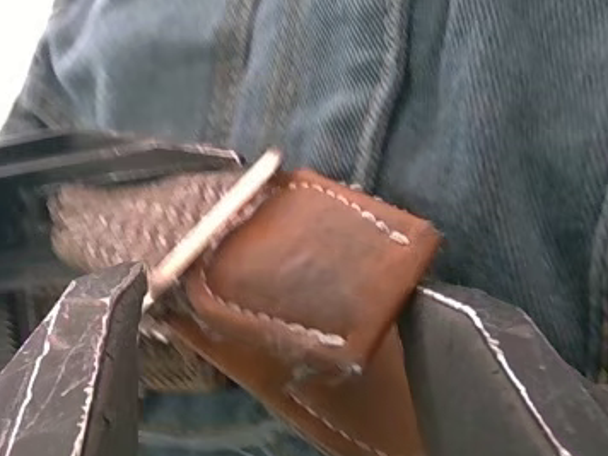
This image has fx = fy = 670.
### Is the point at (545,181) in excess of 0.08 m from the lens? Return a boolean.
true

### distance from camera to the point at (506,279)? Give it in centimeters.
about 12.0 cm

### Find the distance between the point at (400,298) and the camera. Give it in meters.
about 0.099 m

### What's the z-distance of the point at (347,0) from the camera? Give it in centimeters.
about 16.7 cm

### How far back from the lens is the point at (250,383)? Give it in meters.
about 0.120 m

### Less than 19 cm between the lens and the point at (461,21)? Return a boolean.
true

